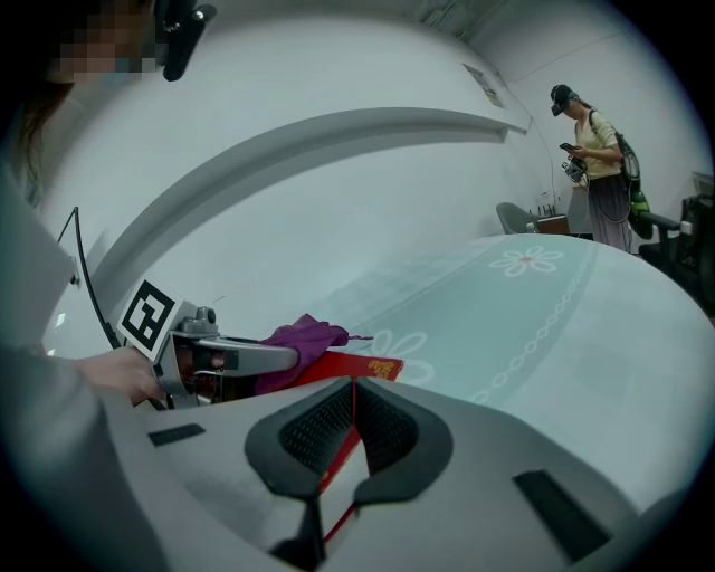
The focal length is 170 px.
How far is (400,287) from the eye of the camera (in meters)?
0.456

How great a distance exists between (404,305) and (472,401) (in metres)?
0.241

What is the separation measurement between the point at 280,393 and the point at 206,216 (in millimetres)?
893

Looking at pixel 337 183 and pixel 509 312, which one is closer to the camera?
pixel 509 312

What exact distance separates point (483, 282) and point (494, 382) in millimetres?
221

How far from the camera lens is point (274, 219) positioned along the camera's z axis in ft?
2.187

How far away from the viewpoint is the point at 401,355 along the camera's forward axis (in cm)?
22.1

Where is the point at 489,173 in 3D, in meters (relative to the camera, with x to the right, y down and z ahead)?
(1.077, -0.947, 0.999)

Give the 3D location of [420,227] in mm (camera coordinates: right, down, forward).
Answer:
(352, -349, 876)

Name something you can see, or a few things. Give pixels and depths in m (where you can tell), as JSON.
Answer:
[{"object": "book", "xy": [363, 368], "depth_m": 0.156}, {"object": "person", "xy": [598, 169]}]

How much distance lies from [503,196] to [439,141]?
764 mm

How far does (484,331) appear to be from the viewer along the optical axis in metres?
0.184

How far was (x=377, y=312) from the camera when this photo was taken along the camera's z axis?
0.383 meters

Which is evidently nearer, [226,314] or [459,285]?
[459,285]

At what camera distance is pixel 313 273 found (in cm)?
75.2

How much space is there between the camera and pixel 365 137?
71.8cm

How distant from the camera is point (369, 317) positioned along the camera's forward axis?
14.72 inches
